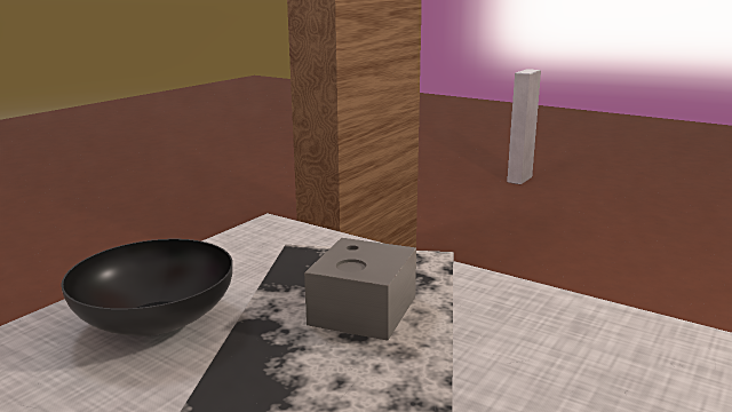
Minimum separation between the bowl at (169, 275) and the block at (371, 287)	75 mm
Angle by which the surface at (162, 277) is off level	39°
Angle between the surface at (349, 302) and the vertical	0°
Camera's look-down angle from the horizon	20°
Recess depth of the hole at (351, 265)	3 mm
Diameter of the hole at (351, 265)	31 mm
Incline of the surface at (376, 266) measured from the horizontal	0°
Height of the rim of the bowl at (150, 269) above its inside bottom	54 mm
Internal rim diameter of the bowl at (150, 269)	160 mm
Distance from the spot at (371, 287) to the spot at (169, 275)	247 mm
